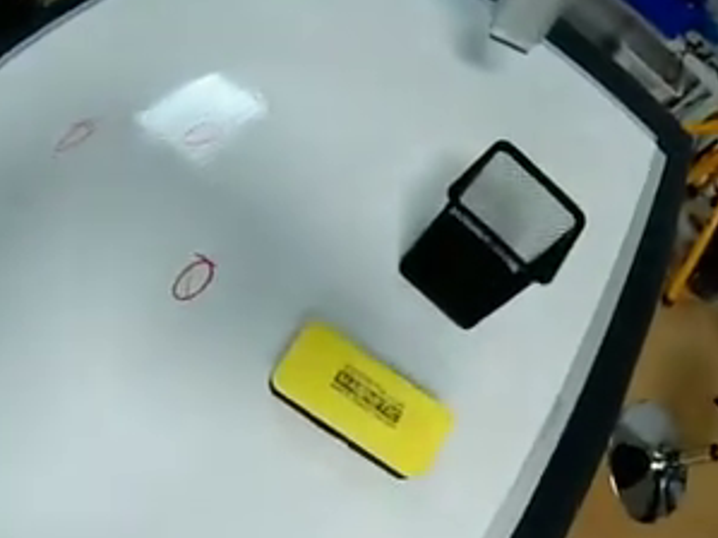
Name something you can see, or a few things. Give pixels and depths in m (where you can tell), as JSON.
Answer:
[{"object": "eraser", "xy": [363, 397], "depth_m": 0.292}, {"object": "mesh basket", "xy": [491, 234]}]

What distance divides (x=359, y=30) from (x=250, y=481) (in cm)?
43.1

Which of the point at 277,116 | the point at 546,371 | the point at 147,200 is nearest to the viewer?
the point at 147,200

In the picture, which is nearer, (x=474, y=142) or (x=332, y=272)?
(x=332, y=272)

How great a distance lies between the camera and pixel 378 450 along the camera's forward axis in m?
0.281

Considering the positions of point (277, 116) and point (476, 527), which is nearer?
point (476, 527)

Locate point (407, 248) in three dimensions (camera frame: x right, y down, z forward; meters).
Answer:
(0.036, -0.016, 0.379)

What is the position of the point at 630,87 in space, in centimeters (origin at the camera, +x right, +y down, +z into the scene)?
(37.2, -27.7, 61.8)

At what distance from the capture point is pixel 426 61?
490 millimetres

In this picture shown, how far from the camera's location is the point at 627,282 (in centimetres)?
44.2

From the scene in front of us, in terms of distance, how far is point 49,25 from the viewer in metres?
0.393

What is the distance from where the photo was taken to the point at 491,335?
368 millimetres

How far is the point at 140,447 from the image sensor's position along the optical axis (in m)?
0.268

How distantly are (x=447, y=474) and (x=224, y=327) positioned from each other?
175mm

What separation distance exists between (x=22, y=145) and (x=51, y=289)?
5.38 inches

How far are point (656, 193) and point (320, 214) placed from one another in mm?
408

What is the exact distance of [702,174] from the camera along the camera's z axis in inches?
66.20

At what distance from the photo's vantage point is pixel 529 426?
34.3 cm
